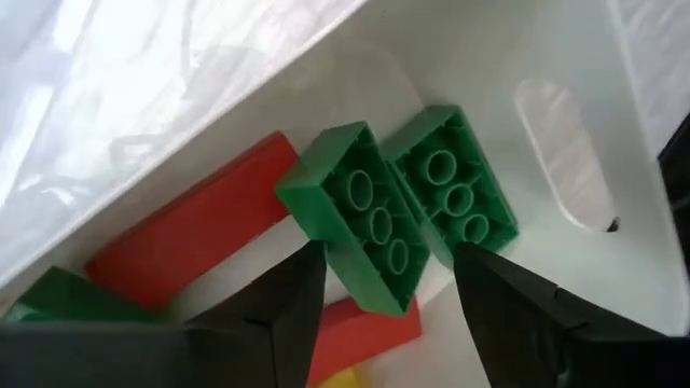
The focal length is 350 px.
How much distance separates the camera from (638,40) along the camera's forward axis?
0.573 ft

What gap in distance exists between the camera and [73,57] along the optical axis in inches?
4.21

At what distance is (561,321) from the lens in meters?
0.059

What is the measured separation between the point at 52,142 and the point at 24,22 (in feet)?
0.115

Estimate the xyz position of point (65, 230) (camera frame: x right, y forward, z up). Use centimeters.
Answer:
(-9.8, 11.9, -1.1)

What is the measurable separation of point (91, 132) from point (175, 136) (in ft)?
0.083

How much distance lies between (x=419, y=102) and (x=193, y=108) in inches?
3.50

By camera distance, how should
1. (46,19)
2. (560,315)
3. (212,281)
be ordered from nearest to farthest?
(560,315)
(46,19)
(212,281)

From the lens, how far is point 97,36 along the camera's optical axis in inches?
4.23

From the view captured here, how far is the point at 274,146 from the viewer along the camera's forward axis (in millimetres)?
119

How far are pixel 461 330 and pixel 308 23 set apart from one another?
145mm

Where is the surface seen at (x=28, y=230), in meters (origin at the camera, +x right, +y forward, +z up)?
(-0.108, 0.116, -0.011)

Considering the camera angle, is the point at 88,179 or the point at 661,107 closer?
the point at 88,179

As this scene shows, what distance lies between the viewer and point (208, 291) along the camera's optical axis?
13.7cm

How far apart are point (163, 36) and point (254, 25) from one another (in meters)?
0.030

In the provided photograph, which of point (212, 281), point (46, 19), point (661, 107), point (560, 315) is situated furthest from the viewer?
point (661, 107)

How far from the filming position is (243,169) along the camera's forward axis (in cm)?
11.7

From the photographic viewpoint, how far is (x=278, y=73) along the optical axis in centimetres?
12.6

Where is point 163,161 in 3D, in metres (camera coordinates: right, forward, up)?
(-0.064, 0.121, 0.013)

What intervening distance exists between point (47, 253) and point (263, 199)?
0.251ft

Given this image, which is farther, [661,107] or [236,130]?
[661,107]

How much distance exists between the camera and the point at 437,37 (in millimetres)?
141

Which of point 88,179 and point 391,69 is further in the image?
point 391,69
